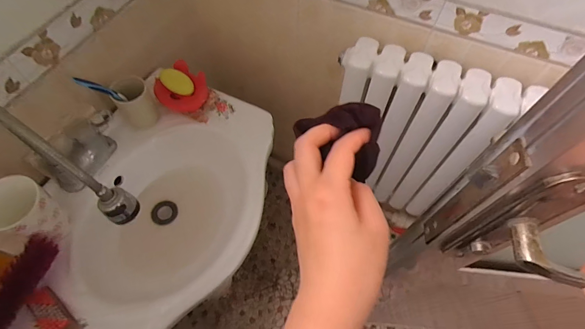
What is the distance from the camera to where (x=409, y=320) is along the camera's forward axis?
1.196 m

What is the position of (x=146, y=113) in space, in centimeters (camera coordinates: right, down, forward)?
(-31.1, -10.8, 69.3)

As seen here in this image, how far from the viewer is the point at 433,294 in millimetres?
1210

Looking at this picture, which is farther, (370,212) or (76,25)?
(76,25)

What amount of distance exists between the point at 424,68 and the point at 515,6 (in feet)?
0.571

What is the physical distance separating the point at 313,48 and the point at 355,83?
20.1cm

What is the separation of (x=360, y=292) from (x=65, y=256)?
0.571 metres

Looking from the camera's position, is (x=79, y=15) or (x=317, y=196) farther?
(x=79, y=15)

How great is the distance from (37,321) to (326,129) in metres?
0.582

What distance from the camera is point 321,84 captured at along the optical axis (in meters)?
0.927

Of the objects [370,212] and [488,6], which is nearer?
[370,212]

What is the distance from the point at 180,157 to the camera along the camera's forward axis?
0.749 m

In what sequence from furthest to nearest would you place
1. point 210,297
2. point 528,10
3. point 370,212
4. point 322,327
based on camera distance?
point 210,297, point 528,10, point 370,212, point 322,327

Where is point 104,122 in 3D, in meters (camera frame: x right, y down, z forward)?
(-0.373, -0.083, 0.646)

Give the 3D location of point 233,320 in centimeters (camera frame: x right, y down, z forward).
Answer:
(-21.8, 58.1, 120.6)

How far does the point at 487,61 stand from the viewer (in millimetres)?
660

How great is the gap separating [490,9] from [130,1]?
2.318 feet

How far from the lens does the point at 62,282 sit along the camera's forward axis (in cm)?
54.4

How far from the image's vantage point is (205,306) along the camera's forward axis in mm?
1194

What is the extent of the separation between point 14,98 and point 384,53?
2.261ft

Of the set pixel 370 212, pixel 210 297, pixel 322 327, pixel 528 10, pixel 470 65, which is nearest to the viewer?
pixel 322 327

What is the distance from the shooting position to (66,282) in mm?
546

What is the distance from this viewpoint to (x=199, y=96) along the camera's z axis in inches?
28.56
